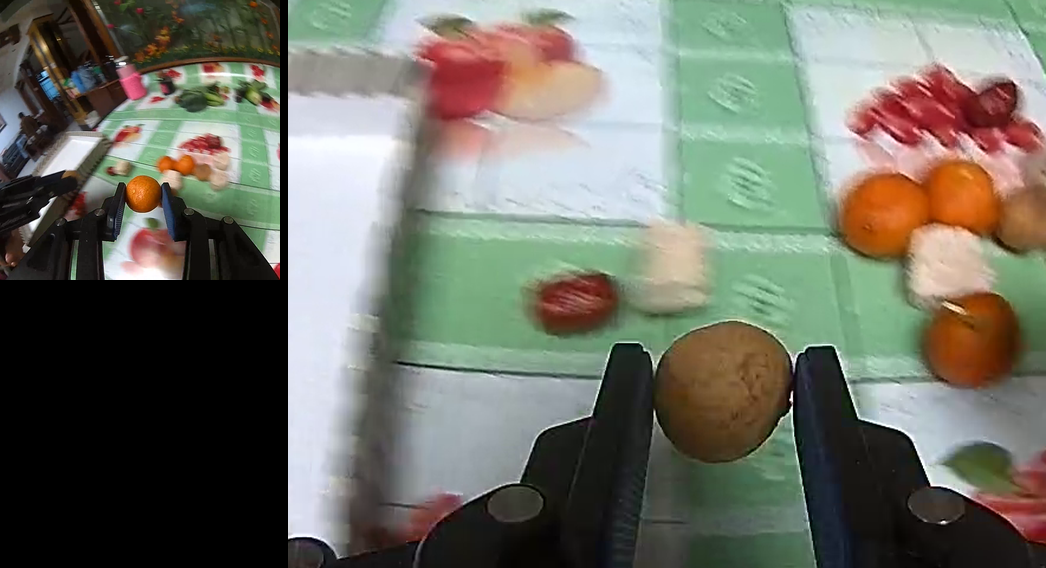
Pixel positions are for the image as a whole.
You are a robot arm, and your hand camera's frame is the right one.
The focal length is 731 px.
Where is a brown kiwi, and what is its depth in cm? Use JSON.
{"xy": [723, 392], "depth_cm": 11.4}
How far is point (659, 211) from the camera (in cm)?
26.0
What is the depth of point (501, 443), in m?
0.196
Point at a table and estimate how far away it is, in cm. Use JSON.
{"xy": [730, 86], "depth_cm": 30.8}
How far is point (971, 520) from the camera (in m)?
0.075
